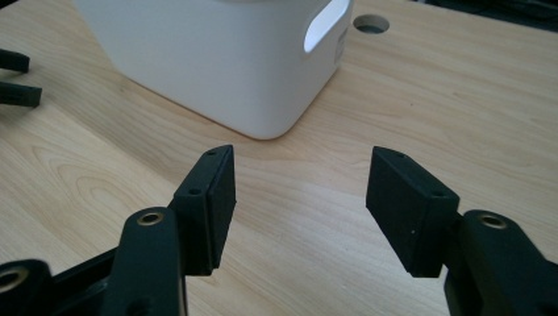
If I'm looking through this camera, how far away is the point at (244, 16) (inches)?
I'd say 6.7 in.
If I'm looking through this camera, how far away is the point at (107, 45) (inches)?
I'd say 11.7 in.
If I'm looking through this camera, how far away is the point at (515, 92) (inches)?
I'd say 12.3 in.
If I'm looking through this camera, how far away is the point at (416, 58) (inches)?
I'd say 13.9 in.
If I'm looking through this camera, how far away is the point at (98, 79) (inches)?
I'd say 14.0 in.
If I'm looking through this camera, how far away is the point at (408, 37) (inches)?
I'd say 14.8 in.
